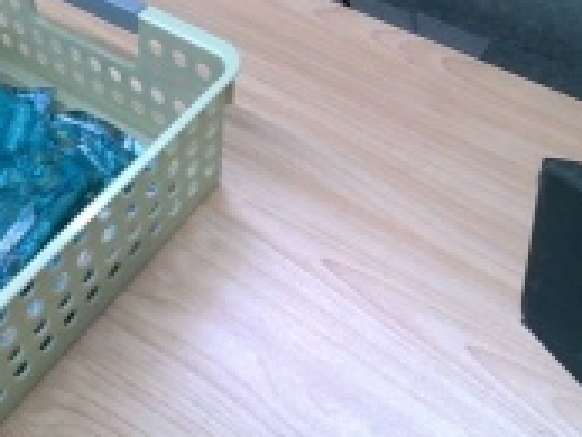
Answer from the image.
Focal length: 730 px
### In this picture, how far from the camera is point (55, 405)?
315 millimetres

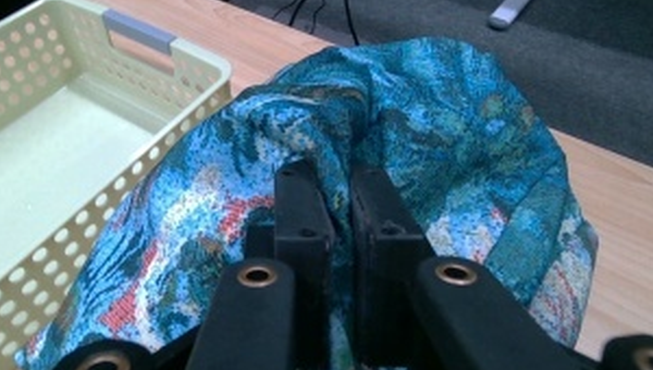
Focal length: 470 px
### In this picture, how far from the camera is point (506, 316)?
62 millimetres

